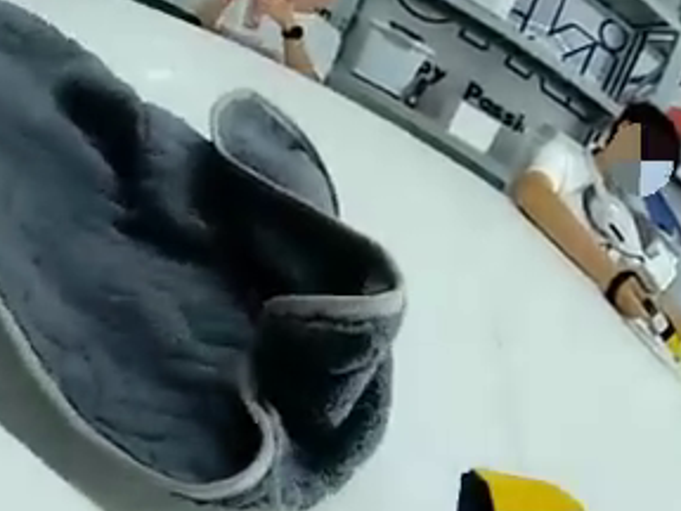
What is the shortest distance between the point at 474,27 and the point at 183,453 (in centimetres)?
312.1

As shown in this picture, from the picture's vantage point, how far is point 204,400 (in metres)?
0.186

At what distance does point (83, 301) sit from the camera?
18.4 centimetres

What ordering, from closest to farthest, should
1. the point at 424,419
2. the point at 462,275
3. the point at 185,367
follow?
the point at 185,367
the point at 424,419
the point at 462,275

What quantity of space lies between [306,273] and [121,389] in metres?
0.109

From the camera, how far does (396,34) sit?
221.4 centimetres

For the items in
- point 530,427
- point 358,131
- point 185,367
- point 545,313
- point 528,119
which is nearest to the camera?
point 185,367

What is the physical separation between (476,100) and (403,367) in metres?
2.968

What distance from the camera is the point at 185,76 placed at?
0.632 meters

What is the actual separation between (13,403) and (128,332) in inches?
2.23

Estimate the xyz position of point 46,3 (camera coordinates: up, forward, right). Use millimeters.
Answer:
(453, 679, -487)

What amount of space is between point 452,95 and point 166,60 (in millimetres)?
2060

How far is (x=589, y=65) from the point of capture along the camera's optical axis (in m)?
2.846

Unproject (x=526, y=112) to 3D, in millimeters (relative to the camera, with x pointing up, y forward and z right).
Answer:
(872, 2975, 1246)

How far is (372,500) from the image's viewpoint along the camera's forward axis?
0.210 m

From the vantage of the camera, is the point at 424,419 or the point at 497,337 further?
the point at 497,337

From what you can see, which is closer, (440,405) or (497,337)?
(440,405)

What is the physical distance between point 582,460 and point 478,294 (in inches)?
8.06

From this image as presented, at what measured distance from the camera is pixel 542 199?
110.2 cm

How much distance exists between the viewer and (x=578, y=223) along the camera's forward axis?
1.027 m

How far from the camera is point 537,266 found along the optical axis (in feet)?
2.509

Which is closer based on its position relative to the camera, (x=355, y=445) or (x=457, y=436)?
(x=355, y=445)

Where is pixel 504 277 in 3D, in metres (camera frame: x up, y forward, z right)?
(-0.028, 0.596, 0.207)
